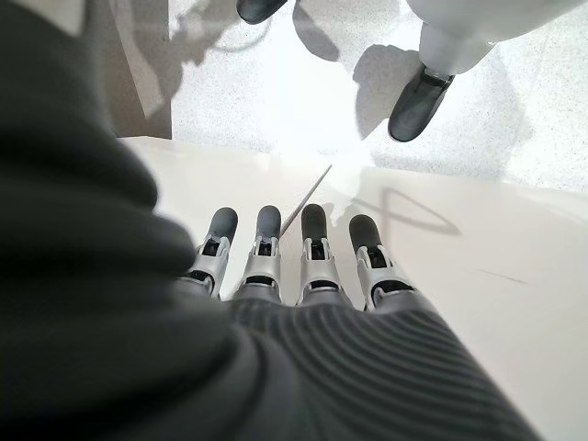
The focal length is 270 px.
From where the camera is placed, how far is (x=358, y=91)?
0.477 metres

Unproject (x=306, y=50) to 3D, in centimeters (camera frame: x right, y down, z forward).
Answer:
(6.5, -30.3, 47.8)

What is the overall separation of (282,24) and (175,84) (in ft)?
0.801

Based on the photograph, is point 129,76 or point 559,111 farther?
point 129,76

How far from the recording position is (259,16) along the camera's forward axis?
0.467 m

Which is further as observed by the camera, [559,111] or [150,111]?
[150,111]

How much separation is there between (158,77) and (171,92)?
40 millimetres

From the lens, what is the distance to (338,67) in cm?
47.3

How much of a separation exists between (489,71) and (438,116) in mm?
94

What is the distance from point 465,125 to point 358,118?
0.180 metres

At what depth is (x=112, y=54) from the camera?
58.3cm

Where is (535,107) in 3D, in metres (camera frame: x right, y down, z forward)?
(0.431, -0.187, 0.427)

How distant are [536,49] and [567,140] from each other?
15.6cm

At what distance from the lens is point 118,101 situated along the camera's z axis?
61.6cm

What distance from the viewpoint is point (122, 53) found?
0.575m

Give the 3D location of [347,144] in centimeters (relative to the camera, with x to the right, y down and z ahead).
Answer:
(14.9, -14.8, 51.6)

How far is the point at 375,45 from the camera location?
44.6 cm

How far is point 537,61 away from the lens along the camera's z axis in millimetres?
406

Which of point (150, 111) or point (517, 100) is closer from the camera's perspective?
point (517, 100)

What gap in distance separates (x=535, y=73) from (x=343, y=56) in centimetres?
30.2

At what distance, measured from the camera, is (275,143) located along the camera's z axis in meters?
0.547
